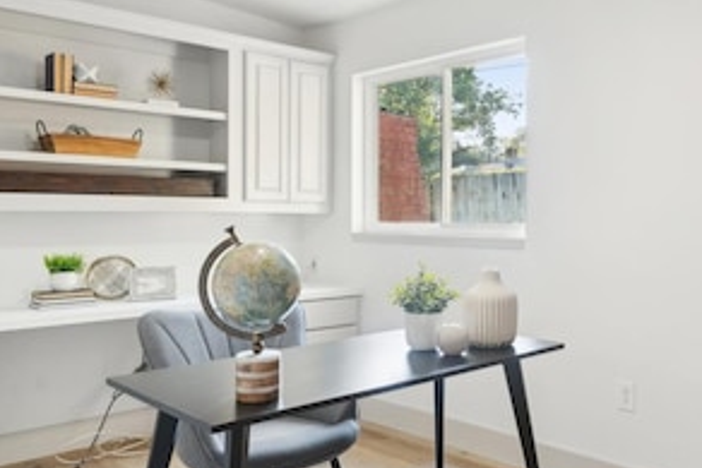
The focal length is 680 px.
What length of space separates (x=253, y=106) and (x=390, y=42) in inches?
34.6

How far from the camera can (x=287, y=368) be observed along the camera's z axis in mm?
2161

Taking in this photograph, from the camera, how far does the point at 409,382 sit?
194 centimetres

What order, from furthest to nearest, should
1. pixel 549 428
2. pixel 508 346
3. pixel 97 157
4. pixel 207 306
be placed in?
pixel 97 157 > pixel 549 428 > pixel 508 346 > pixel 207 306

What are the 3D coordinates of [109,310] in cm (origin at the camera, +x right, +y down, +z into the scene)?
(-107, 35, 345)

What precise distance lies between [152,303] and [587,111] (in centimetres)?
231

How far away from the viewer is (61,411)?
3.83 m

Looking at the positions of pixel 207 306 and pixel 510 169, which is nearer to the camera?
pixel 207 306

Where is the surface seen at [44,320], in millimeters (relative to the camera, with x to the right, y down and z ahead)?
(-1276, 365, 3278)

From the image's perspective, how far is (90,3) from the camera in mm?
3690

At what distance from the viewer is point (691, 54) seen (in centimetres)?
249

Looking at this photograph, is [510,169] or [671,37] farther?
[510,169]

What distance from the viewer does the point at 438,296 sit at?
7.73ft

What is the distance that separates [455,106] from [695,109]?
1503mm

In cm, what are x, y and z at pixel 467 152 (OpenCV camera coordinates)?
(66, -45, 367)

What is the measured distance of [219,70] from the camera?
409 cm

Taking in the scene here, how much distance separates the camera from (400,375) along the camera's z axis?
199 centimetres

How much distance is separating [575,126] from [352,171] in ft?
5.51

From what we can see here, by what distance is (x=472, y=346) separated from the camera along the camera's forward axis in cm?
232

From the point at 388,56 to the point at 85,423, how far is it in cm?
256

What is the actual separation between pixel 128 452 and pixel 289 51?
2.37m

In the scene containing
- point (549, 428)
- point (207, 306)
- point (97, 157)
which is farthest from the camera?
point (97, 157)

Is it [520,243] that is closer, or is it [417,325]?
[417,325]
